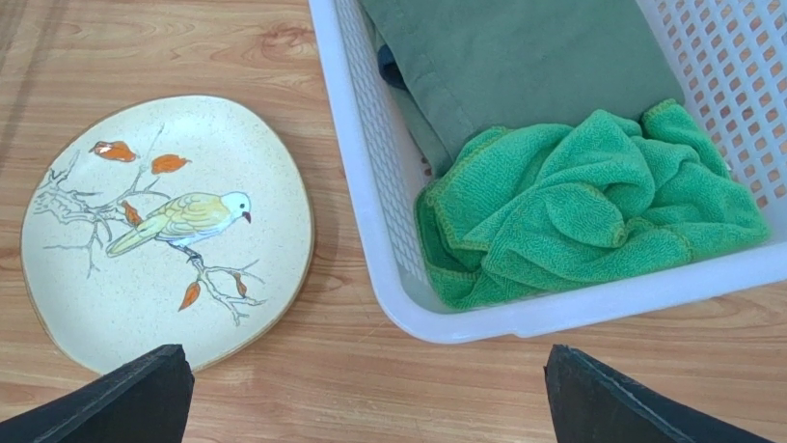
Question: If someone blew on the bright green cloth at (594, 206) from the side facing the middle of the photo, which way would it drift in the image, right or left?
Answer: Right.

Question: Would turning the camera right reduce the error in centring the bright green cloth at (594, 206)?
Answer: Yes.

